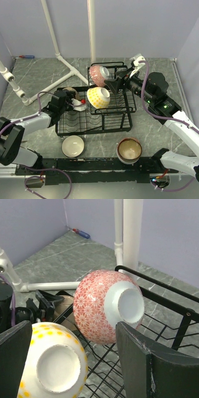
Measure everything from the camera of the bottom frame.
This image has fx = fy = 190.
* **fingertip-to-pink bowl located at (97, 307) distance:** 9.7 cm
